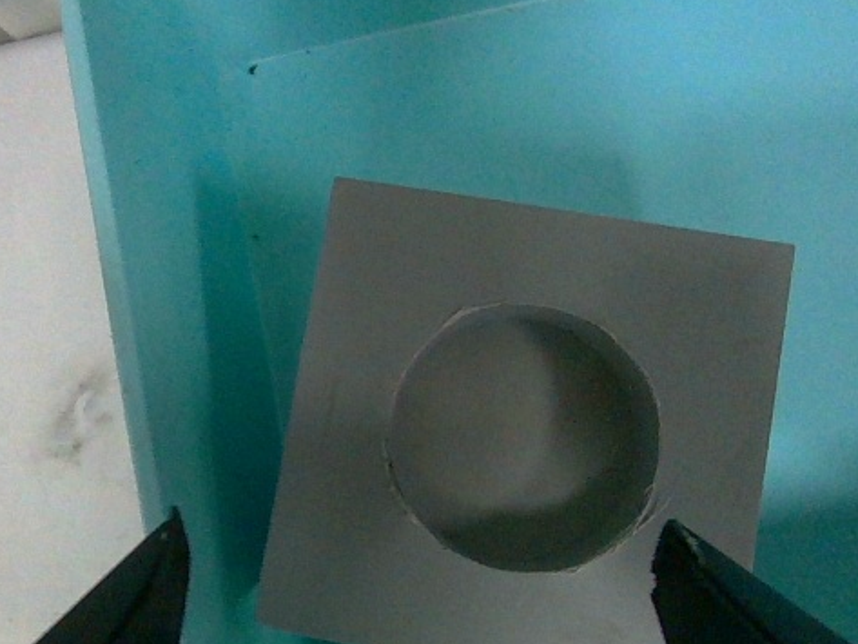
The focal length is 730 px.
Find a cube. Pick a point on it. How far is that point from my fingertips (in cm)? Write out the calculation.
Where the fingertips would meet: at (403, 527), depth: about 10.2 cm
Cube: at (360, 349), depth: about 13.7 cm
Forward = object depth - fingertip depth = 13.7 - 10.2 = 3.5 cm
Right of the fingertips: about -0.5 cm
Down from the fingertips: about -2.6 cm
Distance = sqrt(forward^2 + right^2 + down^2) = sqrt(3.5^2 + (-0.5)^2 + (-2.6)^2) = 4.4 cm
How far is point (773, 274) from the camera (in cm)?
13.2
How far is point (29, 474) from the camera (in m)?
0.23
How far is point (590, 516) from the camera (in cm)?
13.7
